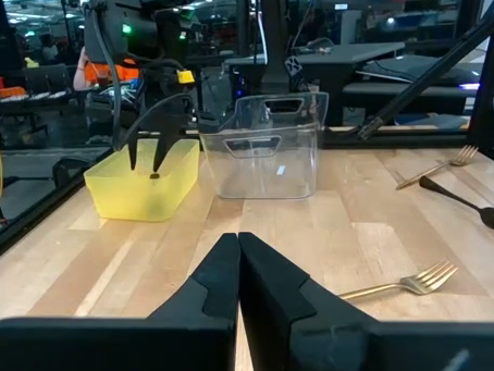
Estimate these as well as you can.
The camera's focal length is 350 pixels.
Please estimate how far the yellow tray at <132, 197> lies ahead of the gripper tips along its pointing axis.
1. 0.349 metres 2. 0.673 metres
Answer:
1
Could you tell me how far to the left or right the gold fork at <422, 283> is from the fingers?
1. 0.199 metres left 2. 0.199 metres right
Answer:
2
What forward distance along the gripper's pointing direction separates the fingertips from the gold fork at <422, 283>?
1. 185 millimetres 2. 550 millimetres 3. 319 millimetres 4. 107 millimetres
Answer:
1
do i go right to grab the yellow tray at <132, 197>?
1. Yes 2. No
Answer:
2
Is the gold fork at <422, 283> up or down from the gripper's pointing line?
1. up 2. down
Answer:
2
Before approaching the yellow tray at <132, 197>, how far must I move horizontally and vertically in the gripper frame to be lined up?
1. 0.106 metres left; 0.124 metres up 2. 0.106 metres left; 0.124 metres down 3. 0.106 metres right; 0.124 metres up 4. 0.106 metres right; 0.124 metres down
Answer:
2
